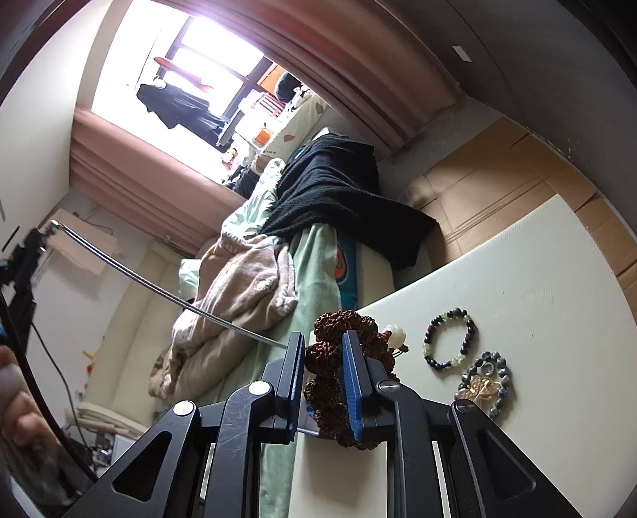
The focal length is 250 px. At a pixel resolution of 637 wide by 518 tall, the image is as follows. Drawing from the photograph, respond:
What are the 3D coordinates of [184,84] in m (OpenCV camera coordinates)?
(-1.232, -1.642, 1.675)

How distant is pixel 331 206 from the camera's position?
2.381 ft

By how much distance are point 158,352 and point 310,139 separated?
2.053m

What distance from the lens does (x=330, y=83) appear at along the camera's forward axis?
1.139 metres

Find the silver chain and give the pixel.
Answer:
(154,287)

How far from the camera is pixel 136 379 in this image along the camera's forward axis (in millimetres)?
1511

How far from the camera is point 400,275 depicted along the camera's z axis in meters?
0.959

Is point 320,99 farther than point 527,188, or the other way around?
point 320,99

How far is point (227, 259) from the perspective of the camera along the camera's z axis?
782 millimetres

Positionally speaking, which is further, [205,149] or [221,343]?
[205,149]

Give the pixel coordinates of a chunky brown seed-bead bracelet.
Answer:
(332,360)

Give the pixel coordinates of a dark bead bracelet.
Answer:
[467, 330]

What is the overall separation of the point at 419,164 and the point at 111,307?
2.610 meters

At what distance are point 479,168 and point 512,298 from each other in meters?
0.924

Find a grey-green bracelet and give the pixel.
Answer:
(502, 385)

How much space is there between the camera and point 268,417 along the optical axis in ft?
0.219

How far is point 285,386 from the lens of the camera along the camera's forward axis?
0.251 feet

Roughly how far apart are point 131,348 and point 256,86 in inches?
105.07

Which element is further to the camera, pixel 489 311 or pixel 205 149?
pixel 205 149

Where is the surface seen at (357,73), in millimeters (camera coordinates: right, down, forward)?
(209, -1024, 1103)

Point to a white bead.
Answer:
[395, 336]

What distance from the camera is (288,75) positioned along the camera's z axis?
4.350 ft
